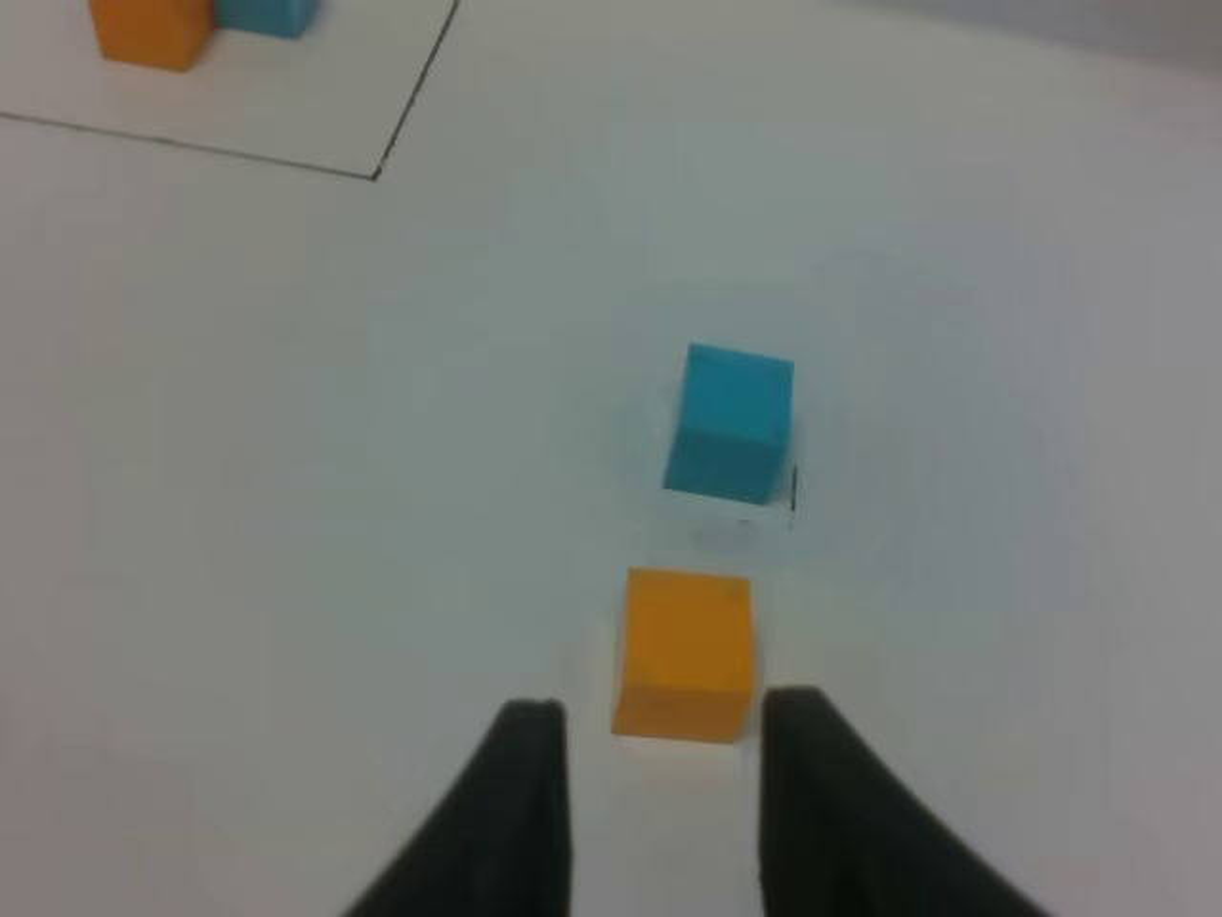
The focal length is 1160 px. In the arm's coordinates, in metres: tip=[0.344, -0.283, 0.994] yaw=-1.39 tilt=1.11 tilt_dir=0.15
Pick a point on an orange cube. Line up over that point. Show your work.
Orange cube: at (686, 654)
Spot straight below the gripper: below the image
Error right in the image ~ 0.039 m
Error up in the image ~ 0.128 m
Image right, in the arm's axes = (cos(yaw), sin(yaw)) = (cos(-1.39), sin(-1.39)) = (0.180, -0.984)
Image up, in the arm's axes = (-sin(yaw), cos(yaw)) = (0.984, 0.180)
Move = error right * image right + error up * image up = 0.039 * (0.180, -0.984) + 0.128 * (0.984, 0.180) = (0.133, -0.015) m
New position = tip + move = (0.344, -0.283) + (0.133, -0.015) = (0.477, -0.298) m
Length of the move = sqrt(0.133**2 + (-0.015)**2) = 0.134 m
Lined up already (within 0.02 m)? 0.134 >= 0.02, so no
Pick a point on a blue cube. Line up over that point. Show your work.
Blue cube: at (730, 421)
Spot straight below the gripper: below the image
Error right in the image ~ 0.060 m
Error up in the image ~ 0.223 m
Image right, in the arm's axes = (cos(yaw), sin(yaw)) = (cos(-1.39), sin(-1.39)) = (0.180, -0.984)
Image up, in the arm's axes = (-sin(yaw), cos(yaw)) = (0.984, 0.180)
Move = error right * image right + error up * image up = 0.060 * (0.180, -0.984) + 0.223 * (0.984, 0.180) = (0.230, -0.019) m
New position = tip + move = (0.344, -0.283) + (0.230, -0.019) = (0.574, -0.302) m
Length of the move = sqrt(0.230**2 + (-0.019)**2) = 0.231 m
Lined up already (within 0.02 m)? 0.231 >= 0.02, so no
